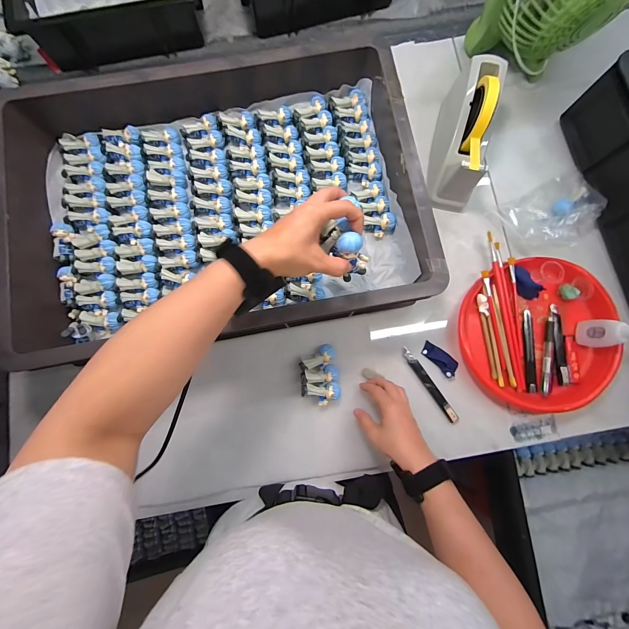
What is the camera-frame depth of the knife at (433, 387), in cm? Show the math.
Edge pixels: (403, 348), (456, 423)
Real size across the view ~ 15.2 cm
Size in the image = sqrt((456 - 403)**2 + (423 - 348)**2) = 92 px
Focal length ~ 290 px
Distance from the camera = focal length * real size / size in the image = 290 * 15.2 / 92 = 47.9 cm
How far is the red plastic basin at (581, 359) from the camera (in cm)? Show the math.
Edge pixels: (459, 347), (624, 348)
Real size across the view ~ 27.2 cm
Size in the image = sqrt((624 - 459)**2 + (348 - 347)**2) = 165 px
Distance from the camera = focal length * real size / size in the image = 290 * 27.2 / 165 = 47.8 cm
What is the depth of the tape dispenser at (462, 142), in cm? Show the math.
Edge pixels: (481, 54), (448, 210)
Real size across the view ~ 26.5 cm
Size in the image = sqrt((481 - 448)**2 + (210 - 54)**2) = 159 px
Distance from the camera = focal length * real size / size in the image = 290 * 26.5 / 159 = 48.3 cm
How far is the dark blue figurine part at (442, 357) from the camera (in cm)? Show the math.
Edge pixels: (424, 343), (455, 373)
Real size across the view ~ 7.2 cm
Size in the image = sqrt((455 - 424)**2 + (373 - 343)**2) = 43 px
Distance from the camera = focal length * real size / size in the image = 290 * 7.2 / 43 = 48.6 cm
